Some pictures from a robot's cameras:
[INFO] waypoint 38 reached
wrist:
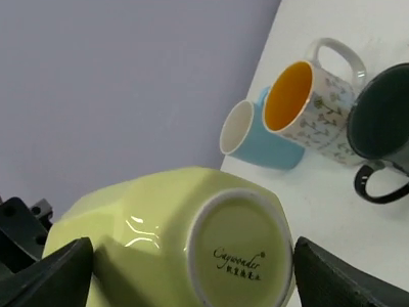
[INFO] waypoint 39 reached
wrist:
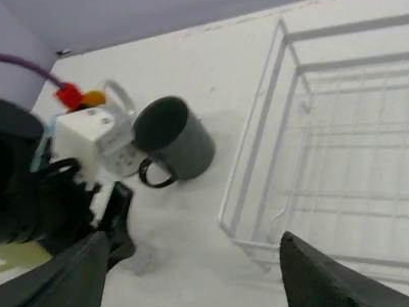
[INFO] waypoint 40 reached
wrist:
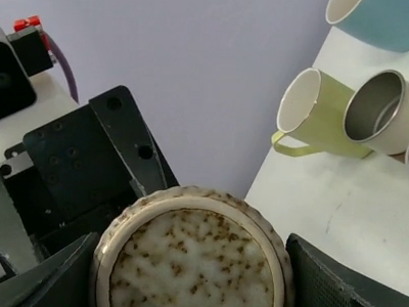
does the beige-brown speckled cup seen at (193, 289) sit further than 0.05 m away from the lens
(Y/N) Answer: Y
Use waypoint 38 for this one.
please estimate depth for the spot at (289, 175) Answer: About 0.600 m
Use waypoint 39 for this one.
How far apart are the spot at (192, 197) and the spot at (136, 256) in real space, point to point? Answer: About 0.111 m
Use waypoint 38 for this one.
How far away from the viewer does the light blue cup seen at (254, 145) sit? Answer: About 0.552 m
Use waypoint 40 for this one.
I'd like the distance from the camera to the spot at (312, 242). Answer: About 0.531 m
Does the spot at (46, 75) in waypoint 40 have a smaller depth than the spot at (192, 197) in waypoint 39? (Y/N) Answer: Y
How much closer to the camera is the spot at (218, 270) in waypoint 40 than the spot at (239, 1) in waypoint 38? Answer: 0.738 m
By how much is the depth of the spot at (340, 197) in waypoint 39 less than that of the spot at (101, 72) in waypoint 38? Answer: 0.297 m
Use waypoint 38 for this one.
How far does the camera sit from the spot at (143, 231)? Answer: About 0.123 m
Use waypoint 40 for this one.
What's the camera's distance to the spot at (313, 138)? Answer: About 0.475 m
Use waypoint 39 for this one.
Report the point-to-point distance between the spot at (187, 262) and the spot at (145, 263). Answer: About 0.062 m
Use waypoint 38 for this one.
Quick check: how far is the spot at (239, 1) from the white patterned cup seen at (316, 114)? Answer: About 0.505 m
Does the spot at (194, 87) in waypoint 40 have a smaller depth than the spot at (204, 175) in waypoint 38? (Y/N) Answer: N
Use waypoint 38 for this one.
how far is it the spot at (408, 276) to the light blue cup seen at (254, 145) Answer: About 0.252 m
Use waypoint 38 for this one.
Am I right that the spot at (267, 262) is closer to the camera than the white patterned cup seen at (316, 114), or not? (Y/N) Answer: Y
